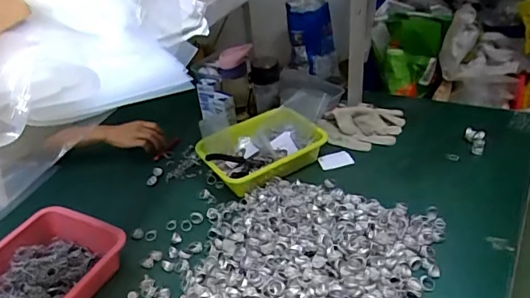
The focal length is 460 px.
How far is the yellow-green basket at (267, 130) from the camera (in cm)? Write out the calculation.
Opposite edges: (212, 171), (316, 124)
Real size ≈ 26.9 cm
Size in the image = √((316 - 212)² + (171 - 124)²) = 114 px
Depth = focal length · real size / size in the image = 460 · 26.9 / 114 = 108.5 cm
